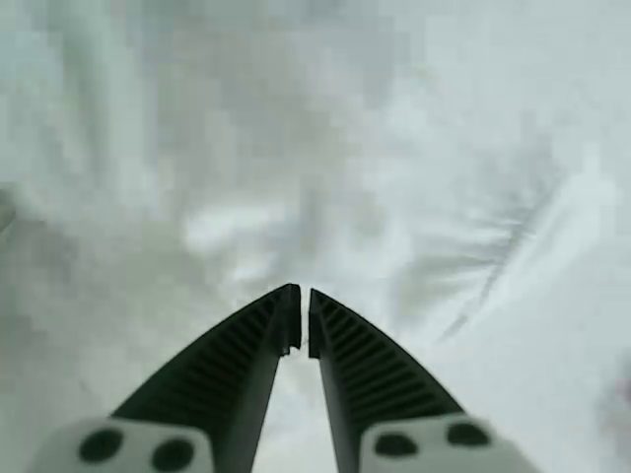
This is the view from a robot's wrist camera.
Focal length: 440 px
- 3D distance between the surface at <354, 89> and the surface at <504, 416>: 15cm.
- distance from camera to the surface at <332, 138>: 16cm.
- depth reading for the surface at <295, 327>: 13cm.
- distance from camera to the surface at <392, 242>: 17cm.
